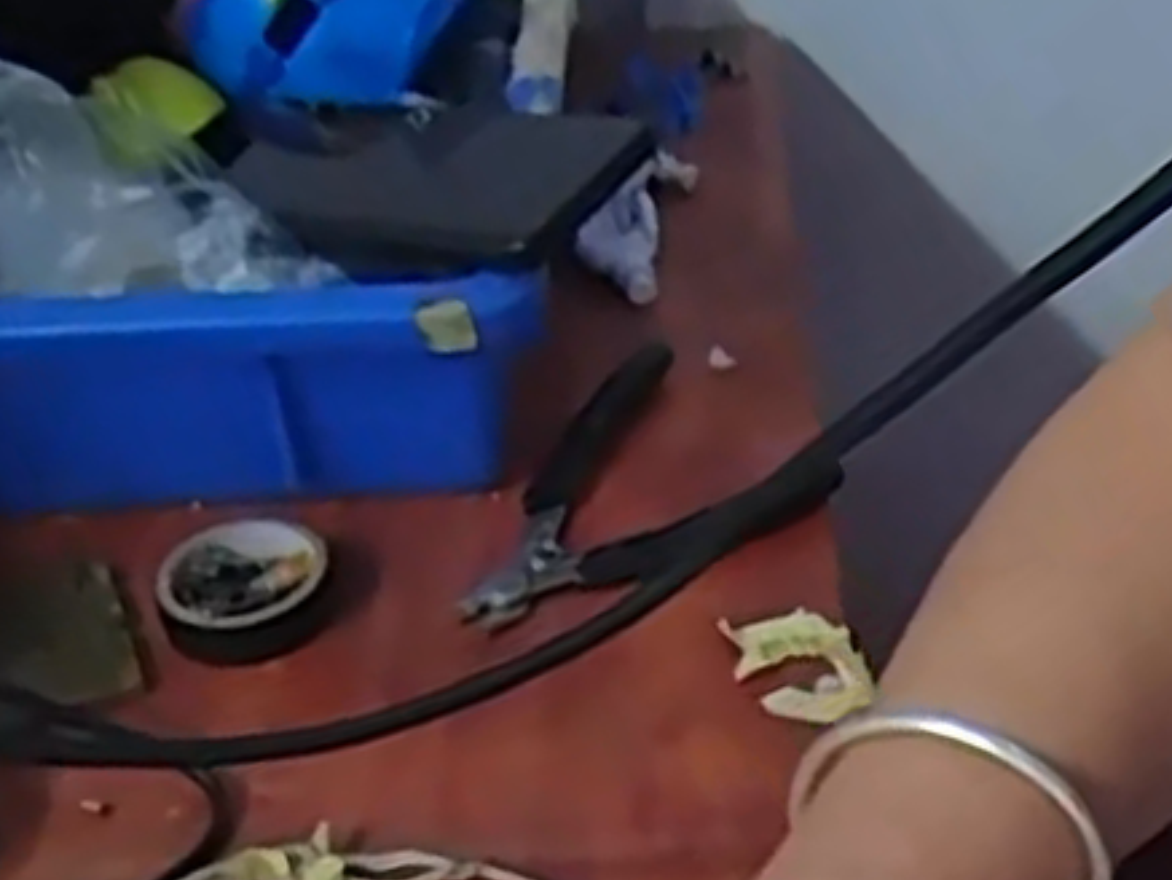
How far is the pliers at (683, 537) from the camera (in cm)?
52.8
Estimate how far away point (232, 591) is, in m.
0.486
